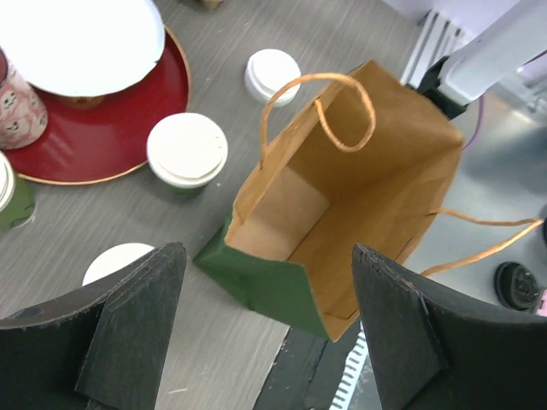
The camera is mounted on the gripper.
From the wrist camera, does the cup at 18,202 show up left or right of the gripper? Left for the cup at 18,202.
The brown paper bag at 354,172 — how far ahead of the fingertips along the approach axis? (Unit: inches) The brown paper bag at 354,172 is 8.9 inches ahead.
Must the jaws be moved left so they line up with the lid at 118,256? yes
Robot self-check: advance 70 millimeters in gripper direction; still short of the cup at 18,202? yes
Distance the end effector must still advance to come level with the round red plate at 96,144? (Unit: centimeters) The round red plate at 96,144 is 27.9 centimeters ahead.
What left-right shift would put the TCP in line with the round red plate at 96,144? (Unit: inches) That's 9.4 inches left.
